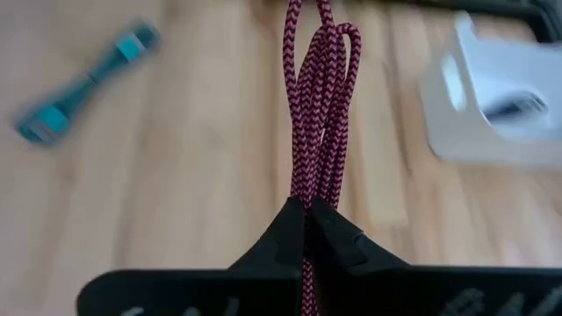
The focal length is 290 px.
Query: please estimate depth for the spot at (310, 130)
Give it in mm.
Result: 105 mm
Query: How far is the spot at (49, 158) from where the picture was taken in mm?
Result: 260 mm
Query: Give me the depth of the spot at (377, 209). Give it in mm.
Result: 287 mm
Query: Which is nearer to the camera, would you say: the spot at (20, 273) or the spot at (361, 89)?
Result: the spot at (20, 273)
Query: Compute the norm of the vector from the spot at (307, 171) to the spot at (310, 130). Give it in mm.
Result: 15 mm
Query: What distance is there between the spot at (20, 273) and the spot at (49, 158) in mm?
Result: 99 mm
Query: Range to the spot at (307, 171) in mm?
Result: 104 mm
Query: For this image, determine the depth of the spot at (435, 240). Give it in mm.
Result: 284 mm
